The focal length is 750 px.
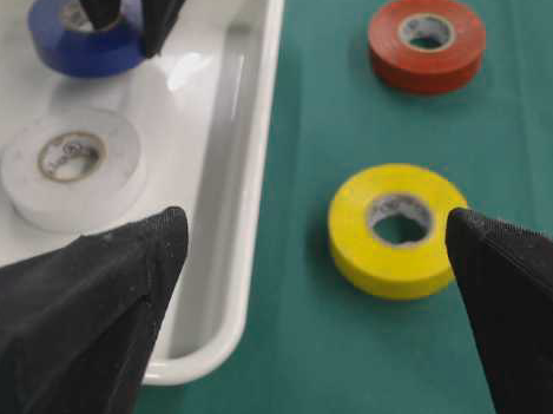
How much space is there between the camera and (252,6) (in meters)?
0.495

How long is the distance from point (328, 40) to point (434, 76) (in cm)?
8.3

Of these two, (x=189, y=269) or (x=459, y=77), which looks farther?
(x=459, y=77)

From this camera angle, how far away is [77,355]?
0.379 ft

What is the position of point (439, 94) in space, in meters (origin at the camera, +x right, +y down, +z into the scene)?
(0.101, -0.070, 0.464)

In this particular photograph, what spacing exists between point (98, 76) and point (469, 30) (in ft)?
0.753

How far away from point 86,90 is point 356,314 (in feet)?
0.754

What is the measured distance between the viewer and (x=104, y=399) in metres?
0.132

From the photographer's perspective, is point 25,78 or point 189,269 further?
point 25,78

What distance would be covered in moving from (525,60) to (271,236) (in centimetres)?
20.9

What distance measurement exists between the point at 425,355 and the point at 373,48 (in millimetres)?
198

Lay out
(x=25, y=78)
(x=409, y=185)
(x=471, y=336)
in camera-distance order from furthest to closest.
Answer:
1. (x=25, y=78)
2. (x=409, y=185)
3. (x=471, y=336)

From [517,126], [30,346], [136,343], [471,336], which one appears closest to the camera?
[30,346]

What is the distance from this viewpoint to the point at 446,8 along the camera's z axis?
48.2 cm

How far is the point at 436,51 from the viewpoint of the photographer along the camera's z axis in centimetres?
45.9

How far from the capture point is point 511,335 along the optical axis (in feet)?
0.436

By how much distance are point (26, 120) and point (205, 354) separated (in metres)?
0.221

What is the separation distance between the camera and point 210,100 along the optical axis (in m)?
0.472

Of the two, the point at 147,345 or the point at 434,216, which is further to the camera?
the point at 434,216

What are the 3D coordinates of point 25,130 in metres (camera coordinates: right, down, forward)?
(-0.144, -0.044, 0.435)

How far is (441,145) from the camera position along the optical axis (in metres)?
0.441

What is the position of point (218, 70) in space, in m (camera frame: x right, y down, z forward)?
(-0.037, -0.089, 0.488)

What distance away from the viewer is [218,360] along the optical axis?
1.065 ft
